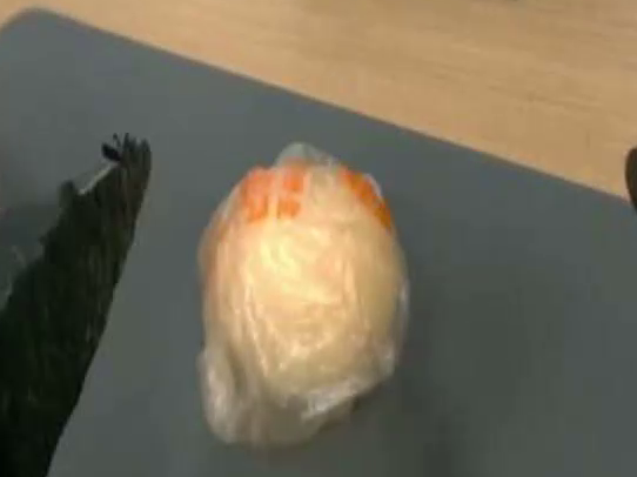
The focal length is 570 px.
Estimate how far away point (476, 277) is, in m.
0.263
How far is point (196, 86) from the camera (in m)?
0.382
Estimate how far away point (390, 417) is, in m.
0.224
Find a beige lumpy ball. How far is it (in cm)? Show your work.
Position in the image: (300, 291)
Endpoints: (201, 295), (409, 297)
Apparent size = √((409 − 201)² + (297 − 295)²) = 208 px
Real size ≈ 8.0 cm
Distance from the camera = focal length × real size ÷ apparent size = 570 × 8.0 ÷ 208 = 21.9 cm
